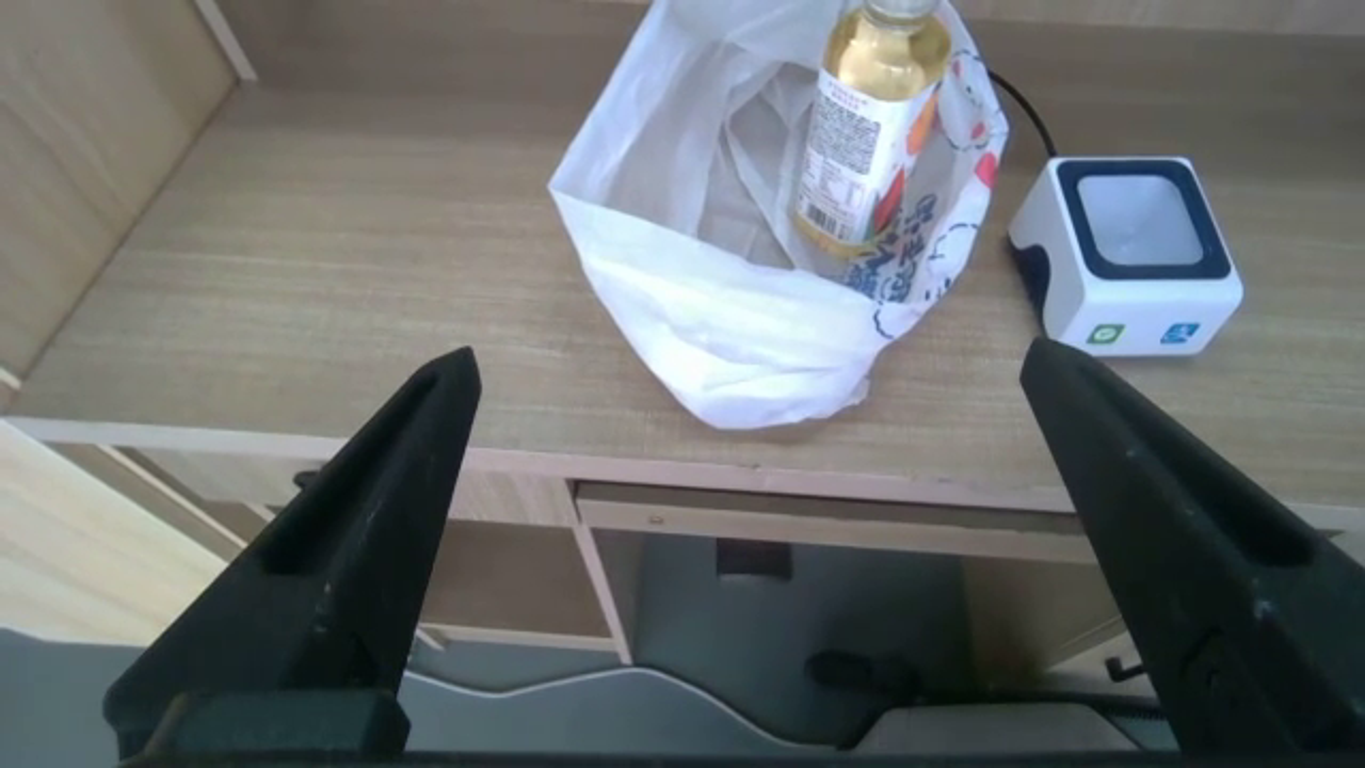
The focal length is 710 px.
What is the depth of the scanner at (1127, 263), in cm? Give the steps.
Physical span ≈ 12.3 cm
Edges: (1127, 158), (1127, 355)
Span in pixels = 355 - 158 = 197 px
Depth = focal length * physical span / span in pixels = 710 * 12.3 / 197 = 44.3 cm
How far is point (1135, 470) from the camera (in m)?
0.096
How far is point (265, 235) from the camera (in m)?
0.482
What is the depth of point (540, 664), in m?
0.998
